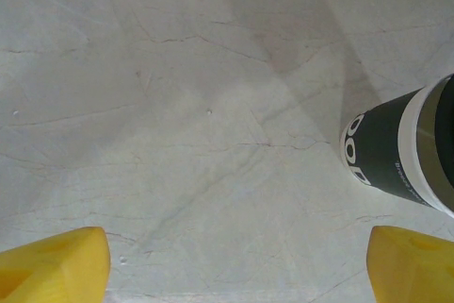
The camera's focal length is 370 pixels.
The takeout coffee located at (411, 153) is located 14.7cm from the end effector's fingertips.
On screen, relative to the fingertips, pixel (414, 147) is higher.
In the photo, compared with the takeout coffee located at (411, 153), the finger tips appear lower.
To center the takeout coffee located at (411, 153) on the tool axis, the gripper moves 9.7cm right and 4.0cm down.
